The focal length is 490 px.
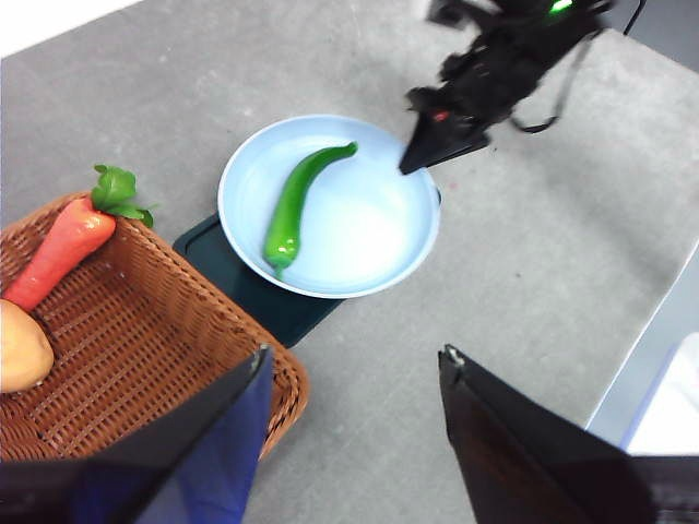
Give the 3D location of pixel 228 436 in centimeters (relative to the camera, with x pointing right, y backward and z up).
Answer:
(-2.5, -9.6, -3.3)

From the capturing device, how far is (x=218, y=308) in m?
0.399

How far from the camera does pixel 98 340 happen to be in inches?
16.83

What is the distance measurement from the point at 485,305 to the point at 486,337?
0.119 ft

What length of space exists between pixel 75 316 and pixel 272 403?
20.0 cm

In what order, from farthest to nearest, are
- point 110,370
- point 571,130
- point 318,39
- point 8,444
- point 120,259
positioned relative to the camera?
point 318,39 → point 571,130 → point 120,259 → point 110,370 → point 8,444

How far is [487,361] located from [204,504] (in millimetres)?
409

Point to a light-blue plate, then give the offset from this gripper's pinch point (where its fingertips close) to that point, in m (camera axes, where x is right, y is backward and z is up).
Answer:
(377, 234), offset (0.021, -0.390, 0.057)

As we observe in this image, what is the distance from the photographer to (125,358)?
0.420m

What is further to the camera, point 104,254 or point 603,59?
point 603,59

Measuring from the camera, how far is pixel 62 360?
1.350 feet

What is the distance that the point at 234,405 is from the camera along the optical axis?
99 millimetres

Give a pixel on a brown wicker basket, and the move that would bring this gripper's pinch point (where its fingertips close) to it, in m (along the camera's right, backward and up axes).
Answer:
(132,361), offset (-0.189, -0.286, -0.057)

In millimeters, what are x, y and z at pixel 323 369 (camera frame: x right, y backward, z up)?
(-31, -446, -96)

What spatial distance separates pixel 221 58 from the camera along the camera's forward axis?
0.667 m

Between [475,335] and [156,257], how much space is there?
0.299 metres

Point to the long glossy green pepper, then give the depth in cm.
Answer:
[296,206], 49.2 cm

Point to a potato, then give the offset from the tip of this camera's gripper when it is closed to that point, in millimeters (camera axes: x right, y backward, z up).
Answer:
[20, 347], offset (-250, -235, -36)

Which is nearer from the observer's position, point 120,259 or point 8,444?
point 8,444

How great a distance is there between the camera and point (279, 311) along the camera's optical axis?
467 millimetres

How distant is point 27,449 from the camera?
14.49 inches
